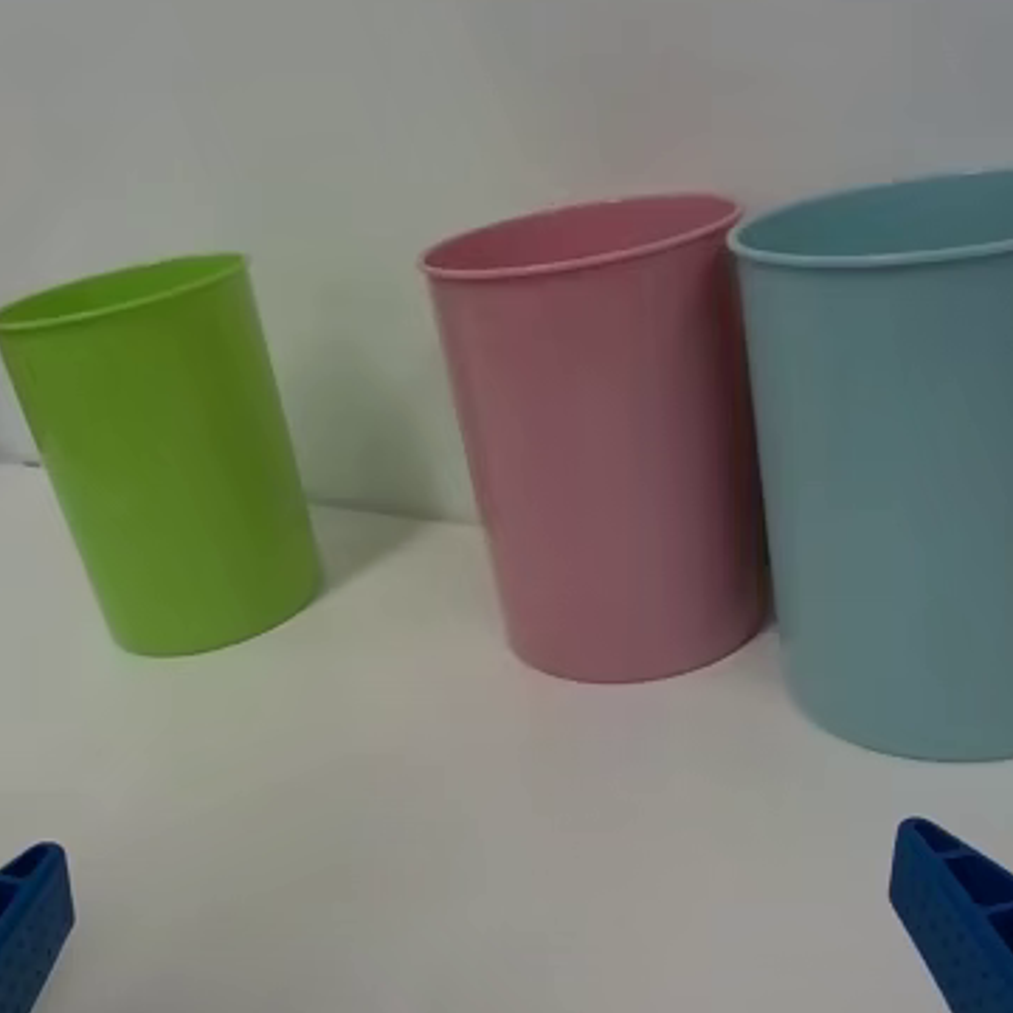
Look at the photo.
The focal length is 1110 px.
Q: depth of the green bin located at (164, 434)
Use cm. Roughly is fine. Tell me briefly.
A: That's 65 centimeters.
Q: Could you tell me the width of the green bin located at (164, 434), in cm? Roughly is fine. Tell me briefly.
A: I'd say 15 centimeters.
Q: Is the light blue bin located at (944, 426) nearer the camera than the pink bin located at (600, 403), or is it the reverse? Tell me briefly.
A: The light blue bin is nearer the lens.
Q: how long the green bin located at (164, 434) in real life
Use cm. Roughly is fine. Tell me briefly.
A: around 26 centimeters
